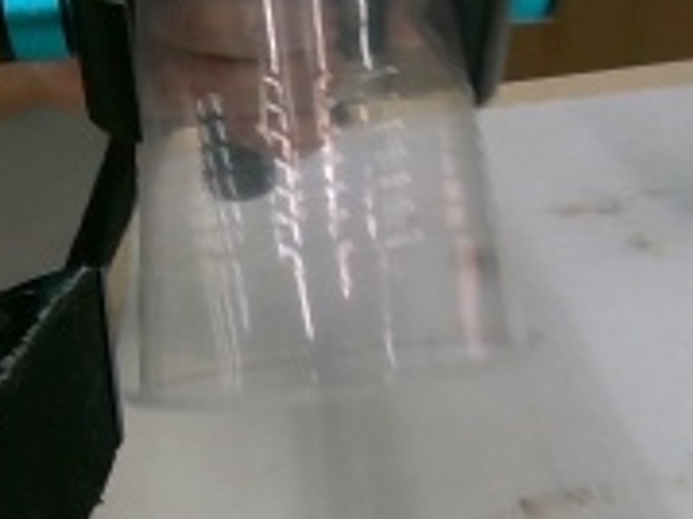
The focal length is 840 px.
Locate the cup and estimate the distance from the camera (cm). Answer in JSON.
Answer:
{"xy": [315, 122], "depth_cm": 12.1}

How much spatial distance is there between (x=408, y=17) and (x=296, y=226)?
0.036m

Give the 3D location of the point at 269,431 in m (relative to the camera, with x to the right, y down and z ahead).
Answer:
(-0.029, 0.063, 0.308)

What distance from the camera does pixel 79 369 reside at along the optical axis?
0.089 m

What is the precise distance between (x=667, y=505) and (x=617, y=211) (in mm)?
192

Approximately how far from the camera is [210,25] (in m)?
0.123

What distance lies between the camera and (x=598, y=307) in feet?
1.172

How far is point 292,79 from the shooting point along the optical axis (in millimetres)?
122

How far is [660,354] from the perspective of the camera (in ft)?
1.076

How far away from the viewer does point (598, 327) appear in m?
0.345

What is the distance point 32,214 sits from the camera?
1.836 metres

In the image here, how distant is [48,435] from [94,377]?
0.013 m

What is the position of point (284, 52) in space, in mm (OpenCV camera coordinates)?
(-9, -30, 122)

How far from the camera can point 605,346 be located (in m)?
0.335

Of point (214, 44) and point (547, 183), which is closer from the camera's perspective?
point (214, 44)

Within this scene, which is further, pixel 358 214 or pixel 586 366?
pixel 586 366

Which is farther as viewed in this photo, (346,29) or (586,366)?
(586,366)

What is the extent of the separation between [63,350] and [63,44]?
7.2 cm
